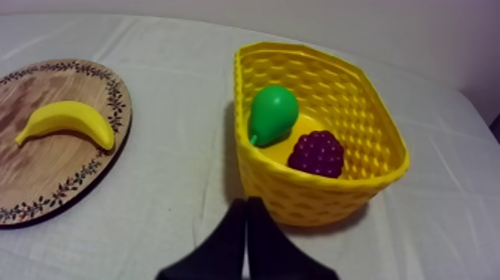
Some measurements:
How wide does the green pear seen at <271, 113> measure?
58 mm.
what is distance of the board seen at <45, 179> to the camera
255 mm.
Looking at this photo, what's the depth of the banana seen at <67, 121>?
293 mm.
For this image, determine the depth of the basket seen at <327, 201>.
239 mm.
